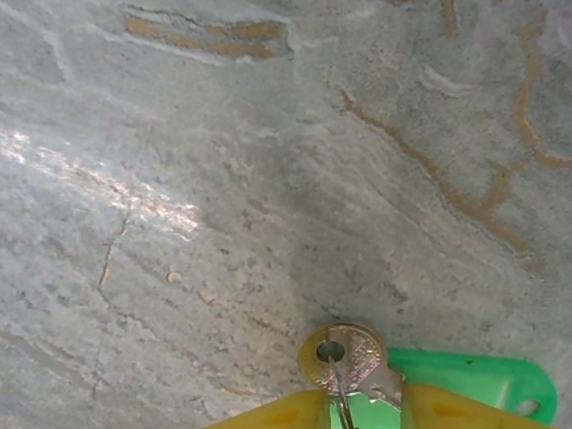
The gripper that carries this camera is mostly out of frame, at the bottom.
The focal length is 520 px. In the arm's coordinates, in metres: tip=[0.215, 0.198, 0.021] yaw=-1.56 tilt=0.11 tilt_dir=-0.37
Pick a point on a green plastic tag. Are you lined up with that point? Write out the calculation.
Green plastic tag: at (499, 381)
Spot straight below the gripper: (366, 392)
Offset right in the picture ≈ 0.026 m
Offset up in the picture ≈ -0.001 m
Picture right, in the arm's axes = (cos(yaw), sin(yaw)) = (cos(-1.56), sin(-1.56)) = (0.011, -1.000)
Picture up, in the arm's axes = (-sin(yaw), cos(yaw)) = (1.000, 0.011)
Move = offset right × picture right + offset up × picture up = 0.026 × (0.011, -1.000) + (-0.001) × (1.000, 0.011) = (-0.001, -0.026) m
New position = tip + move = (0.215, 0.198) + (-0.001, -0.026) = (0.214, 0.172) m
Distance to move = √((-0.001)² + (-0.026)²) = 0.026 m
Lined up (within 0.02 m)? 0.026 ≥ 0.02, so no
